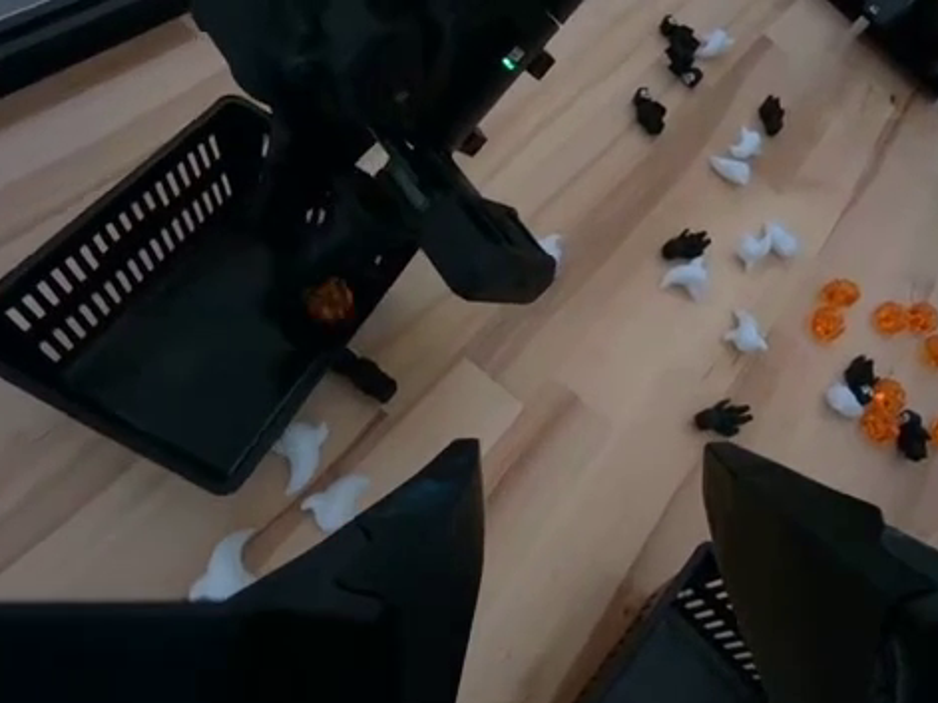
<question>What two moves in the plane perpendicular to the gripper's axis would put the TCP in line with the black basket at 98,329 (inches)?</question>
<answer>8.3 inches left / 1.1 inches down</answer>
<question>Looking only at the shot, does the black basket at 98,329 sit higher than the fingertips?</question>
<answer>Yes</answer>
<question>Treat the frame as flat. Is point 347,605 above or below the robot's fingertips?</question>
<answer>Below</answer>
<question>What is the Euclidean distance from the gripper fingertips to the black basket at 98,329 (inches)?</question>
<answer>Approx. 10.8 inches</answer>
